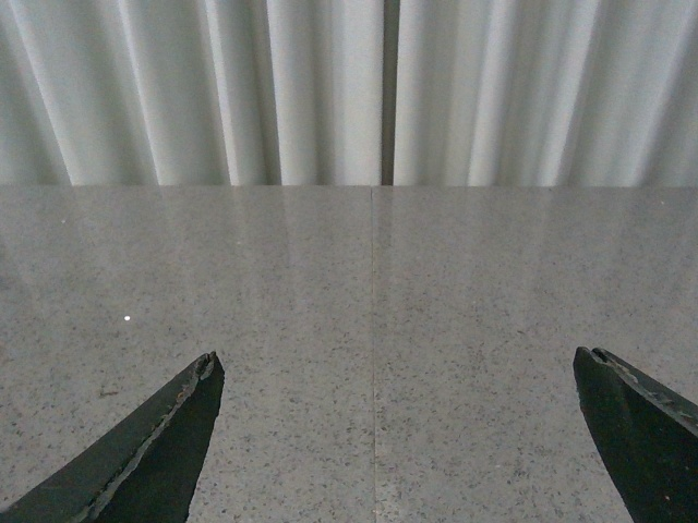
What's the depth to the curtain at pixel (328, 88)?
roughly 25.6 in

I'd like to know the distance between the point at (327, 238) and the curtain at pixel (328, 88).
roughly 10.4 in

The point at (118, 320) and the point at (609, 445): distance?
roughly 15.4 in

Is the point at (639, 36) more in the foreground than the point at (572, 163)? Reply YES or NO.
YES

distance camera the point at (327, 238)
roughly 20.7 in

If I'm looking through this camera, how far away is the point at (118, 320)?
roughly 15.1 in

